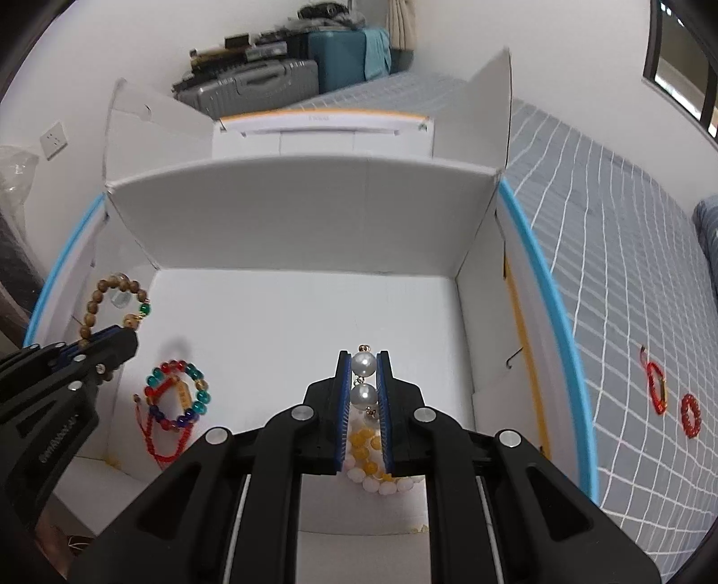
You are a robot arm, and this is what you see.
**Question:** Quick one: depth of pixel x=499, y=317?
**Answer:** 6.6 in

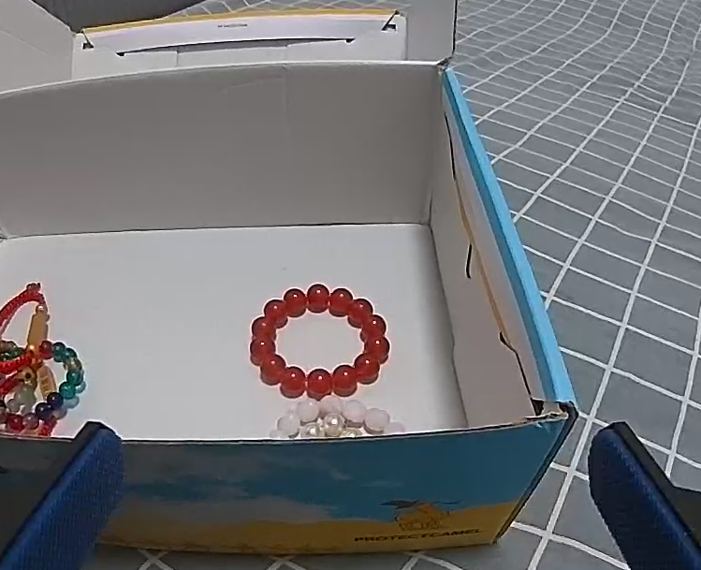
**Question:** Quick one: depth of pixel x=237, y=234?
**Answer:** 15.3 in

